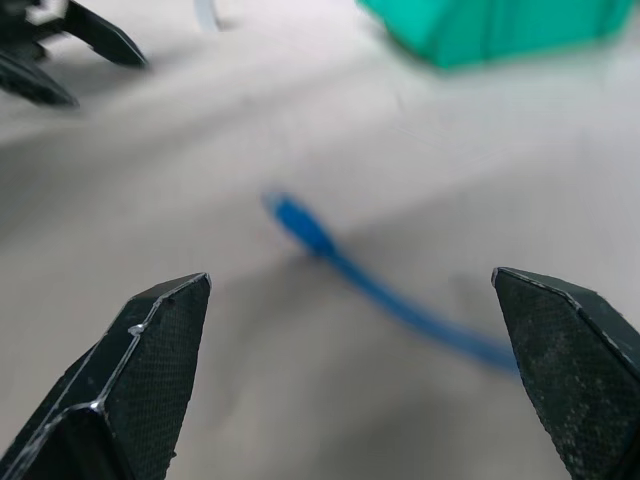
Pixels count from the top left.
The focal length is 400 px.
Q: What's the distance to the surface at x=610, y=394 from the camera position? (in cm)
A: 6.1 centimetres
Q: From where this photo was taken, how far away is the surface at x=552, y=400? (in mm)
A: 75 millimetres
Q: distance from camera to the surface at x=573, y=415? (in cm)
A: 6.9 centimetres
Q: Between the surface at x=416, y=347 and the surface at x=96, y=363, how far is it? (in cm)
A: 7.7 centimetres
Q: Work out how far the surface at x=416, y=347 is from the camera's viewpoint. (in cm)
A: 10.6 centimetres
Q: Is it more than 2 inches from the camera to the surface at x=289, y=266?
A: yep
